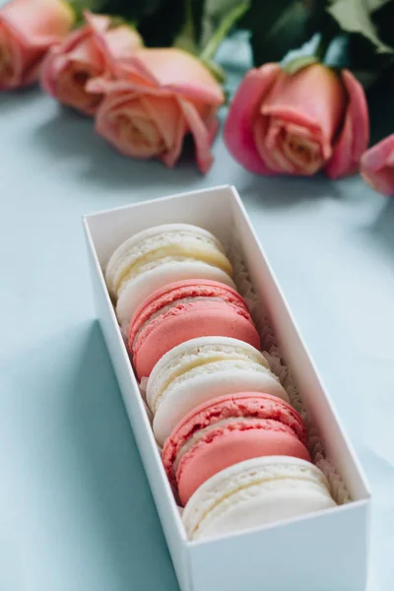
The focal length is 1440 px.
How far is the pink macaron at [231, 437] from the pink rose at [298, 121]?
(A) 183 mm
(B) 104 mm
Answer: A
depth from camera for the pink macaron at [231, 437]
(A) 442 mm
(B) 684 mm
Answer: A
Determine whether the point at [50, 404] is positioned farther from the camera than the macaron at [255, 495].
(A) Yes
(B) No
Answer: A
camera to the pink rose at [298, 121] distance pls
(A) 582 mm
(B) 1145 mm
(C) 415 mm
(D) 816 mm
Answer: A
Which one's nearer, the point at [240, 415] or the point at [89, 320]?
(A) the point at [240, 415]
(B) the point at [89, 320]
Answer: A
